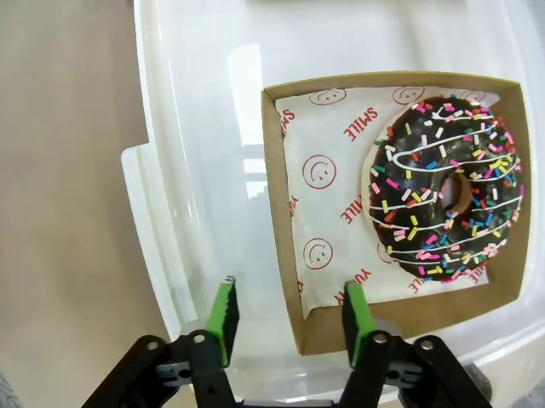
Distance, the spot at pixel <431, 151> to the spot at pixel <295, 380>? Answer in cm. About 15.5 centimeters
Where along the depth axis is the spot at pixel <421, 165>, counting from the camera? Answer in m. About 0.122 meters
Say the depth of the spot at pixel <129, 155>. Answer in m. About 0.138 meters
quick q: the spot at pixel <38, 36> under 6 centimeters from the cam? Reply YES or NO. NO
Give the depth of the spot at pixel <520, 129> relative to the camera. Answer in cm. About 12.5 centimeters
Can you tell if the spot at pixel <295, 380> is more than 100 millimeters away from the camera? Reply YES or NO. YES
